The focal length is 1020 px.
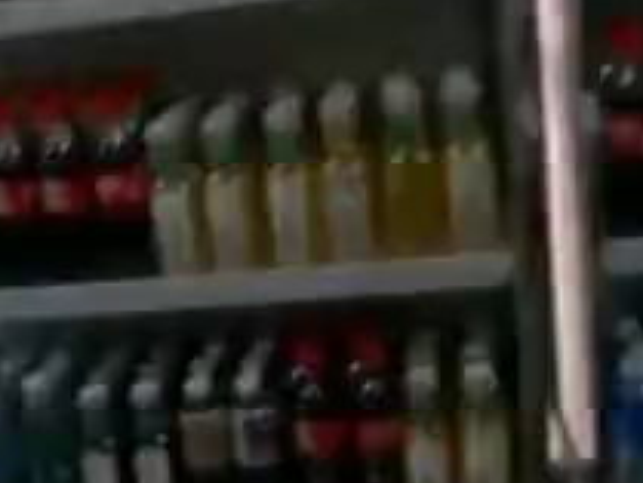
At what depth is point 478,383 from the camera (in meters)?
1.21

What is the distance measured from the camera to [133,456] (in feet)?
4.14

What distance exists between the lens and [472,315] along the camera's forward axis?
132.6 centimetres

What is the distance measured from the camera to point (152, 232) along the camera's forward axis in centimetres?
116.7

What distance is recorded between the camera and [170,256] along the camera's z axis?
3.724 feet

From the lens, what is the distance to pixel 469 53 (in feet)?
4.34

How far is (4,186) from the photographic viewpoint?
117.7 cm

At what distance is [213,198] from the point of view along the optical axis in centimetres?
111.9
